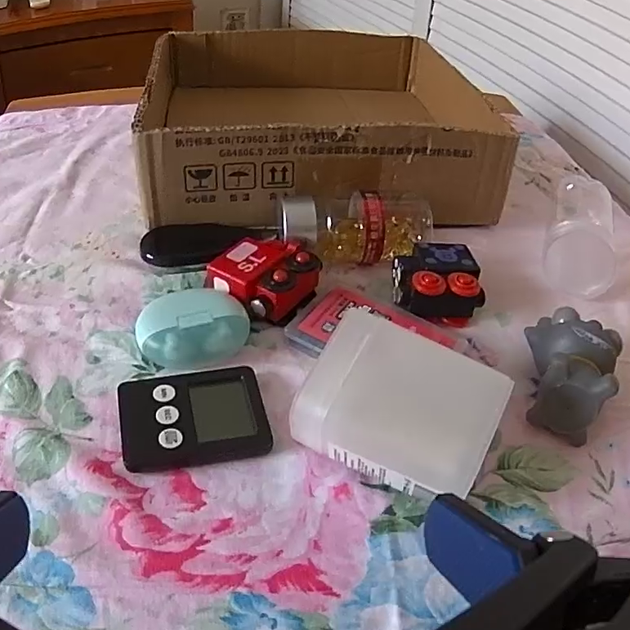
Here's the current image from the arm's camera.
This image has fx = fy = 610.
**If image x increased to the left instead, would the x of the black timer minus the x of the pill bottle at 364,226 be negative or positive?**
Positive.

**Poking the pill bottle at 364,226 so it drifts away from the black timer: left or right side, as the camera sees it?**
Left.

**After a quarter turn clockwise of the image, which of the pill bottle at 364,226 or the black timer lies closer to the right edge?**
The pill bottle.

